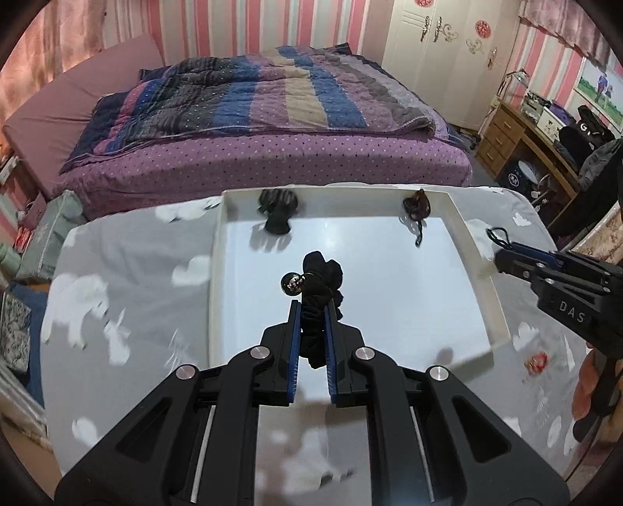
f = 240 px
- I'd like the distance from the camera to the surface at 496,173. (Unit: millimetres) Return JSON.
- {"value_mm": 1735}
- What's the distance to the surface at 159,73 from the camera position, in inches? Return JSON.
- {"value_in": 46.9}
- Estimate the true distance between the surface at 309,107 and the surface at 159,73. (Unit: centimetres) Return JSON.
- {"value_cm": 138.8}
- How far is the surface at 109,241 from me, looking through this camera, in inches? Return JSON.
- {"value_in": 10.1}
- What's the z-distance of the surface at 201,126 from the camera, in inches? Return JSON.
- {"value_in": 33.0}
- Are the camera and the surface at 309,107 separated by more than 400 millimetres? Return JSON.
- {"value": true}
